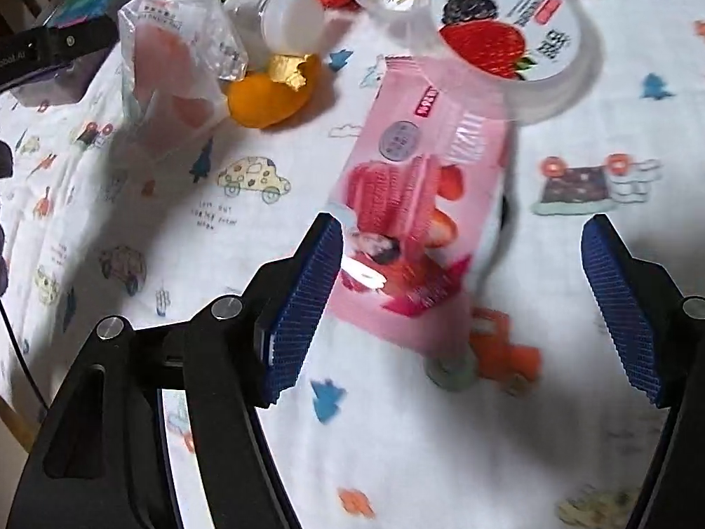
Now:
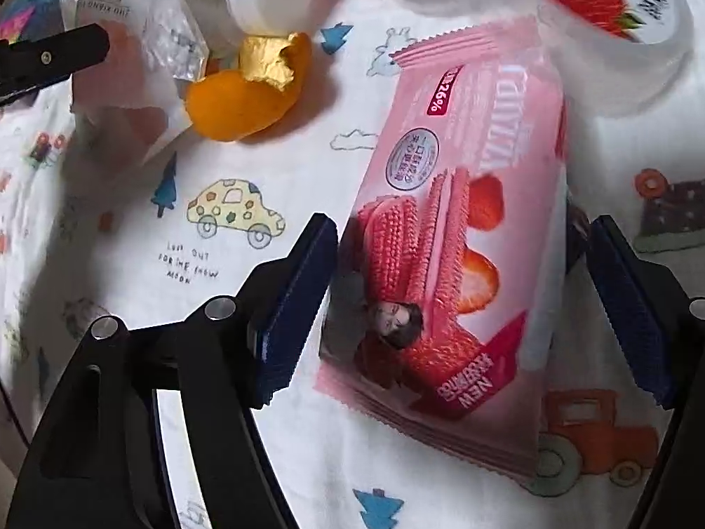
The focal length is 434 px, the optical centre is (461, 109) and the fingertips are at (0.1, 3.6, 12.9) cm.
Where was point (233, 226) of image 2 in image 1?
[252, 188]
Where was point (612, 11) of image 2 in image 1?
[509, 57]
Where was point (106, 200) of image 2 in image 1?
[150, 171]
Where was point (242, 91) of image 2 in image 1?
[269, 90]
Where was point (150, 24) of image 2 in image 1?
[201, 37]
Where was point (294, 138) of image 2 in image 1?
[303, 128]
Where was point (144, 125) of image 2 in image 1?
[190, 113]
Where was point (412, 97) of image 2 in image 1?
[388, 103]
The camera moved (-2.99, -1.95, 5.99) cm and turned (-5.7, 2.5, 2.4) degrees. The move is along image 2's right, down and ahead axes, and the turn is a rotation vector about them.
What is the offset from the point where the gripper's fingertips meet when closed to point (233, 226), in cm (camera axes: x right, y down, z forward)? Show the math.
In image 1: (252, 188)
Lens distortion: large, but it has little effect on this depth
With the camera's turn undone = (252, 188) rotated by (5.7, -2.5, -2.4) degrees = (234, 154)
Disparity in y = 154 - 226 = -72 px
Pixels from centre = 154 - 109 = 45 px
Depth = (focal length * move down - pixels from centre * move ahead) / disparity = (434 * (-1.95) - 45 * 5.99) / (-72) = (-846.3 - 269.55) / (-72) = -1115.85 / (-72) = 15.5 cm
Right of the camera ≈ -9.3 cm
Down from the camera ≈ 4.8 cm
Offset = (right, down, depth) - fingertips = (-9.3, 4.8, 15.5) - (0.1, 3.6, 12.9) = (-9.4, 1.2, 2.6) cm
Between the fingers? no
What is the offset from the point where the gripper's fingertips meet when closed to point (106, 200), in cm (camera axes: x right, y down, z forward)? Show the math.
In image 1: (150, 171)
Lens distortion: too large to triangulate
Depth by eye ≈ 16.6 cm
Right of the camera ≈ -18.5 cm
Down from the camera ≈ 4.8 cm
Offset = (right, down, depth) - fingertips = (-18.5, 4.8, 16.6) - (0.1, 3.6, 12.9) = (-18.6, 1.2, 3.7) cm
Between the fingers? no
